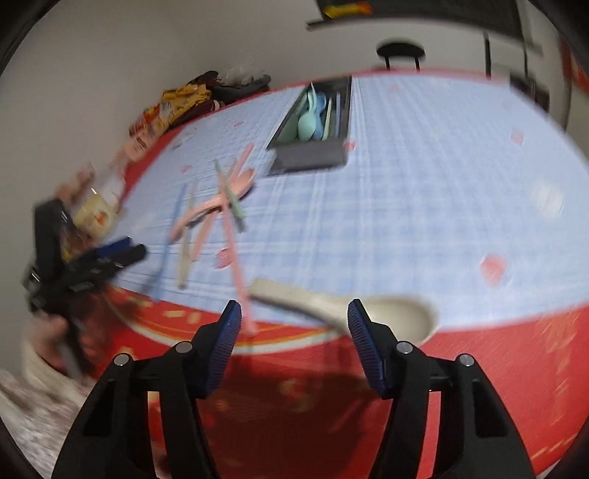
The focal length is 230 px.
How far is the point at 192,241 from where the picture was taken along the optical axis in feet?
0.849

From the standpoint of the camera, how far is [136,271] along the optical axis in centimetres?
27.4

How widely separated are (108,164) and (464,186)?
1.083 m

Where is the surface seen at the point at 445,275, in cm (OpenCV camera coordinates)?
(11.5, 2.2, 14.1)

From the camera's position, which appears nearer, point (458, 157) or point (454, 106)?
point (458, 157)

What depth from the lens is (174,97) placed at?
2.846ft

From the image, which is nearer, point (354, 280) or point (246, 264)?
point (354, 280)

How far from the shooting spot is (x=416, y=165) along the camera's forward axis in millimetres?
212

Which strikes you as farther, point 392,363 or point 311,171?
point 311,171

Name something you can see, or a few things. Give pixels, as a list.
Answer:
- cream spoon (342, 308)

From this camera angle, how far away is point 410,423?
0.039 metres

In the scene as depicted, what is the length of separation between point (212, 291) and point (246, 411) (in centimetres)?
11.7

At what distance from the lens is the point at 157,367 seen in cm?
6.5

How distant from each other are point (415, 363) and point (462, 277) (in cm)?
11.4

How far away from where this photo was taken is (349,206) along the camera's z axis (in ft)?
0.690

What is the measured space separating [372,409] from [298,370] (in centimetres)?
5.9

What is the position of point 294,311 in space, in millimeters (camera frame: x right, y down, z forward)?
(1, 51, 169)

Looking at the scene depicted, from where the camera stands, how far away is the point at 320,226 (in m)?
0.208
